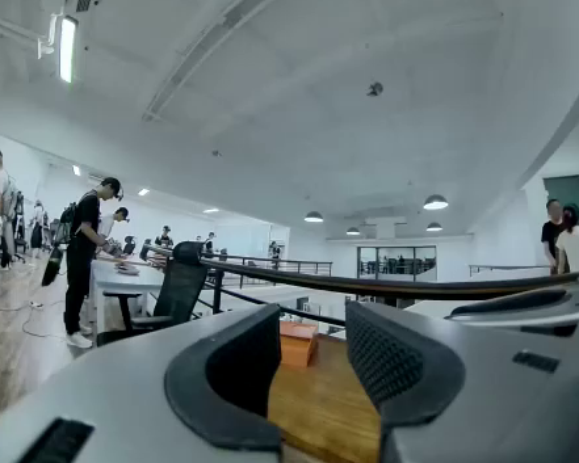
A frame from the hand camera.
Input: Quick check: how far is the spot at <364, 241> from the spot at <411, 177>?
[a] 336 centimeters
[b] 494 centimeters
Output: a
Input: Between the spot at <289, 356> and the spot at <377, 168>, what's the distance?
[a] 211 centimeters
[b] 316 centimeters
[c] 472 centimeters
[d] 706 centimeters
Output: c
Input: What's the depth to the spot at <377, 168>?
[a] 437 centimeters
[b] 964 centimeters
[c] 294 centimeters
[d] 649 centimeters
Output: a
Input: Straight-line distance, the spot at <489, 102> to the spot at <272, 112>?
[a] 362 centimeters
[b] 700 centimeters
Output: a
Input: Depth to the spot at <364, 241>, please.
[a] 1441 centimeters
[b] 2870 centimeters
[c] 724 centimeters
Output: c
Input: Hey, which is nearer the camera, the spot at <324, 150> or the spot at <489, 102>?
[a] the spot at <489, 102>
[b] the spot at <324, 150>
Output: a
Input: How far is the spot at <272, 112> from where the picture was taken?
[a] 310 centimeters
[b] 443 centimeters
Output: a
